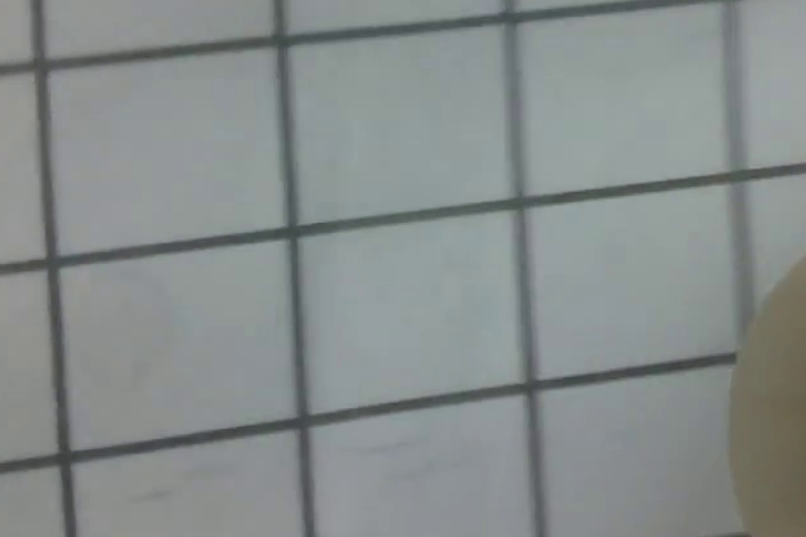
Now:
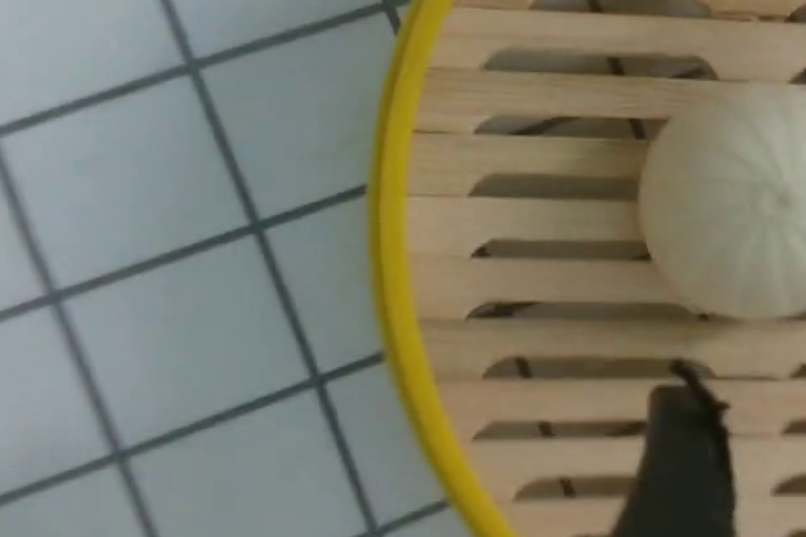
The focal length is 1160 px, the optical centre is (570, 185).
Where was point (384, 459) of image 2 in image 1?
out of view
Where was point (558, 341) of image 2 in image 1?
out of view
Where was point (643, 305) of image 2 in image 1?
out of view
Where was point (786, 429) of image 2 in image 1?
out of view
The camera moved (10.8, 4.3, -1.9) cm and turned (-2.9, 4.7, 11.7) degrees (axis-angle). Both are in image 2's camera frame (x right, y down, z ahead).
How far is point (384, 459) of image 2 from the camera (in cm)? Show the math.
Same point in image 1: out of view, so can't triangulate
Depth by eye ≈ 29.2 cm
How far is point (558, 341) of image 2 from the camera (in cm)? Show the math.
Same point in image 1: out of view, so can't triangulate
Depth by eye ≈ 26.3 cm
